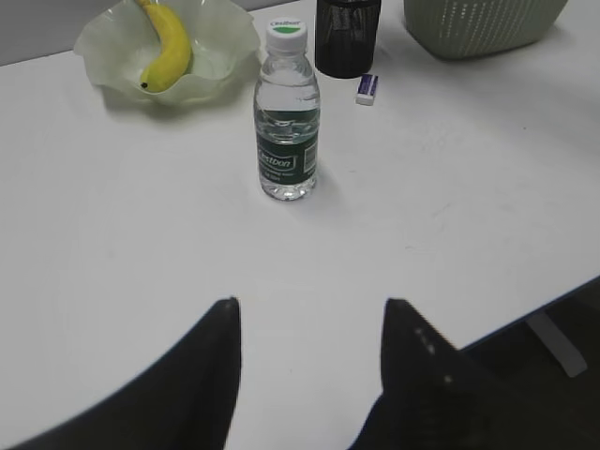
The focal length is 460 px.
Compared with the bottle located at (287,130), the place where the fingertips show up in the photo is lower.
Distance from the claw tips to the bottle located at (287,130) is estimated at 28 cm.
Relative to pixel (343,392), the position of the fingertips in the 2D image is higher.
